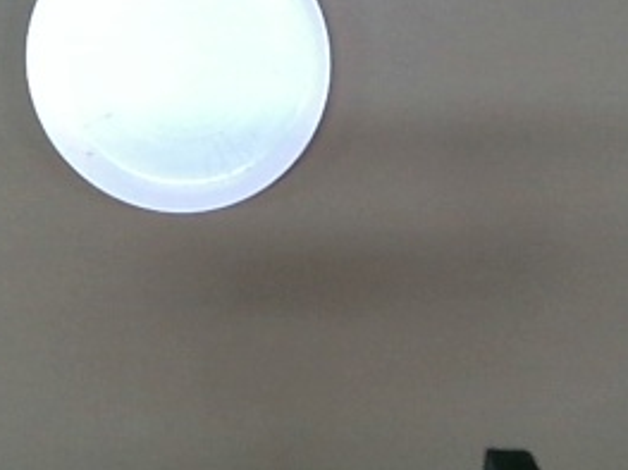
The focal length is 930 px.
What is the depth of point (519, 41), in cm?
56.3
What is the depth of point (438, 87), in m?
0.57
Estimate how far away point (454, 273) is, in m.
0.59
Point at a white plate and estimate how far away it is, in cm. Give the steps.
Pixel: (175, 46)
Edge pixels: (27, 60), (328, 60)
Span in pixels = 328 − 27 = 301 px
True span ≈ 18.5 cm
Depth = focal length × true span ÷ span in pixels = 930 × 18.5 ÷ 301 = 57.2 cm
